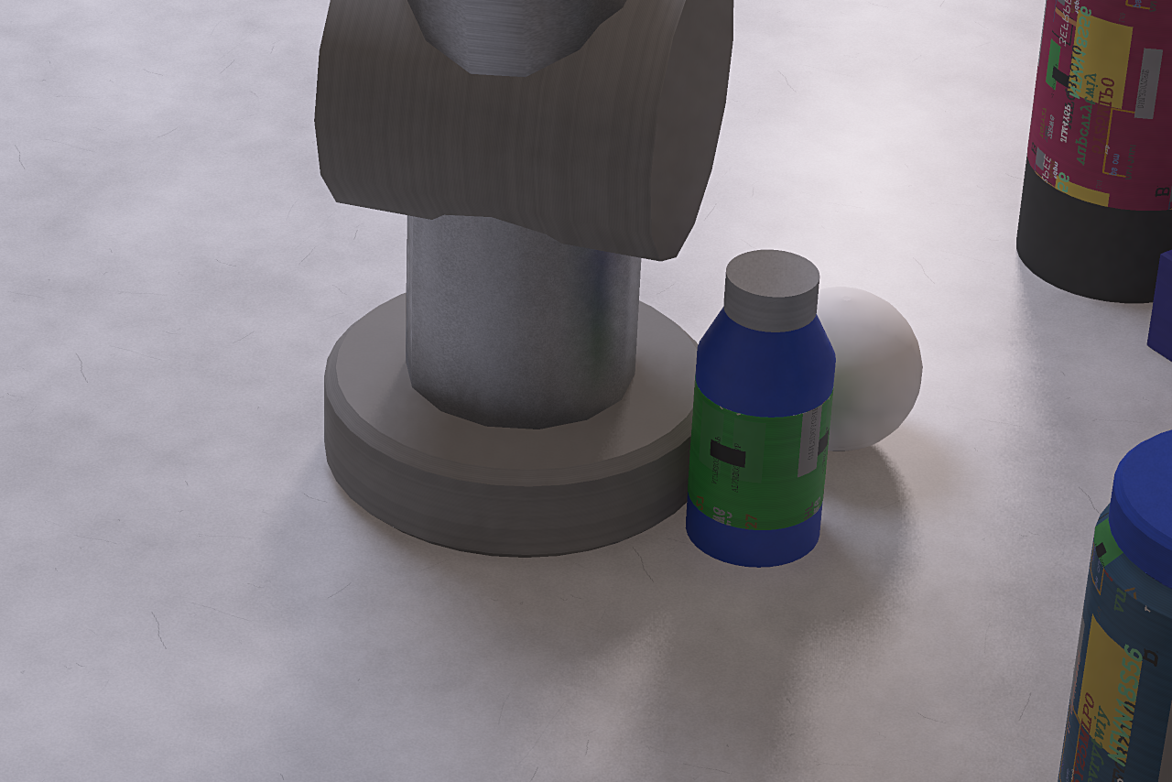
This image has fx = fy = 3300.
1. Planning a pinch grasp on the bottle at pixel 761,416: how wide is it?
(A) 4 cm (B) 8 cm
(A) 4 cm
2. how long the bottle at pixel 761,416 in real life
(A) 23 cm (B) 11 cm (C) 5 cm
(B) 11 cm
